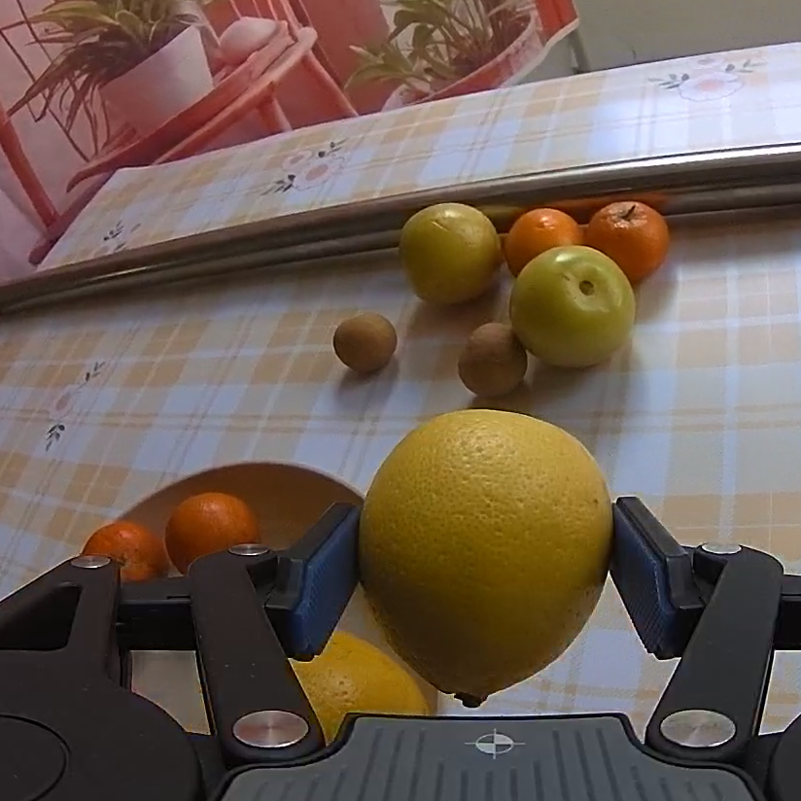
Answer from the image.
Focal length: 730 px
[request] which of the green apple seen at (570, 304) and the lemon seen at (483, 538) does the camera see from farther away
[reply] the green apple
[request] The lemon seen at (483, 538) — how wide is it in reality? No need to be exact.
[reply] 2 inches
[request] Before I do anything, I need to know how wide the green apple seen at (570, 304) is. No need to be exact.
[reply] 2 inches
